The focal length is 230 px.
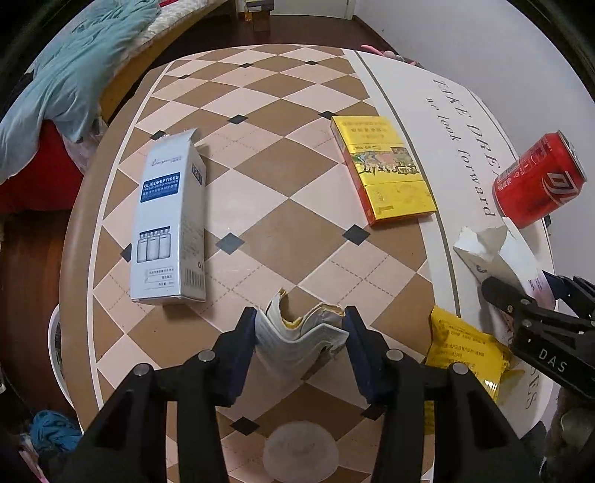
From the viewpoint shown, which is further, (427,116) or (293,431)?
(427,116)

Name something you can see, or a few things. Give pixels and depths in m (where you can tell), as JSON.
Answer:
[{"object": "yellow box", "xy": [382, 171], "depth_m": 0.152}, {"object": "crumpled wrapper", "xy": [302, 333]}]

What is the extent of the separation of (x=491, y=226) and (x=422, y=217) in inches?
3.58

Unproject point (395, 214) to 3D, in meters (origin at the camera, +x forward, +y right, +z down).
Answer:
(0.142, 0.064, -0.026)

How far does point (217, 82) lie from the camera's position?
0.639 feet

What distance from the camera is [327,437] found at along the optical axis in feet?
0.310

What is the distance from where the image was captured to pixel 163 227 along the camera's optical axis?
4.23 inches

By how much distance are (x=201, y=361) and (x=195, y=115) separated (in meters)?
0.215

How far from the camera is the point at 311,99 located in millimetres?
189

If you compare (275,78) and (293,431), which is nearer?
(293,431)

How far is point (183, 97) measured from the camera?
0.186 m

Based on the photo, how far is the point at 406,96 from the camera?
0.208m

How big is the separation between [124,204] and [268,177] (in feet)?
0.412

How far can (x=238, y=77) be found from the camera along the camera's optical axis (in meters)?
0.199

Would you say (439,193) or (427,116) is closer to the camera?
(439,193)

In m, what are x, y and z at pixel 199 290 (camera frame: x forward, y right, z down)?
(0.122, -0.058, 0.022)

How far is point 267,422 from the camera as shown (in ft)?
0.365

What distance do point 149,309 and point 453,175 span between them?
0.277 m
